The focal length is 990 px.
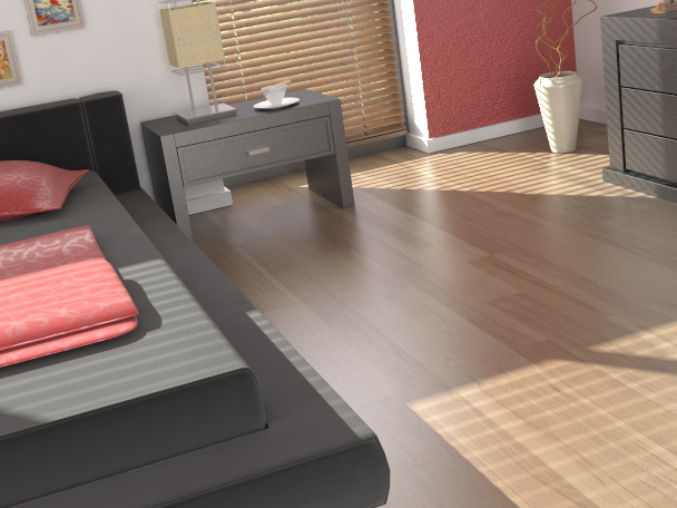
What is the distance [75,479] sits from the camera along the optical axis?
5.66ft

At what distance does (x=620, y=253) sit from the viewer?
2.97m

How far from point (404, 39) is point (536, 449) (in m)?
2.83

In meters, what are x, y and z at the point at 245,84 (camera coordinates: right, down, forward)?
(-0.41, -0.74, 4.29)

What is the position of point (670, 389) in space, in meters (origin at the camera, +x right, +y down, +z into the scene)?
(0.71, 0.29, 2.16)

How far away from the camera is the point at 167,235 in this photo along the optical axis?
3.13m

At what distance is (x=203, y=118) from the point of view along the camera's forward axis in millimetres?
3674

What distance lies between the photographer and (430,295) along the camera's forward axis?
9.35 feet

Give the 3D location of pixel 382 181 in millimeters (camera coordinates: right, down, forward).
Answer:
(183, -306, 4141)

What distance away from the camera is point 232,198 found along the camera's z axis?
4207 millimetres

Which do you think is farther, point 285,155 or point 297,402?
point 285,155

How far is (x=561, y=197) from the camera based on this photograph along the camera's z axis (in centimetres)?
357

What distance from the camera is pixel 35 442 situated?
168cm

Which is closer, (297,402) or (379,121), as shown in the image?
(297,402)

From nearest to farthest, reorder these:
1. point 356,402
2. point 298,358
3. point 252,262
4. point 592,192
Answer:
point 298,358, point 356,402, point 252,262, point 592,192

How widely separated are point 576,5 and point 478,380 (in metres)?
2.78

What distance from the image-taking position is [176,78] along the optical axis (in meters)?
3.90

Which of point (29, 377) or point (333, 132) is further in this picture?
point (333, 132)

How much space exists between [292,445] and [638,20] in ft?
7.20

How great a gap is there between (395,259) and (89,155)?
50.4 inches

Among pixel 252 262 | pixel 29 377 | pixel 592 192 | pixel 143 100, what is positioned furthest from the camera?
pixel 143 100

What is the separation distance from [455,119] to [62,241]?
2358 mm

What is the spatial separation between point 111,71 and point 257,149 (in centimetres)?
70
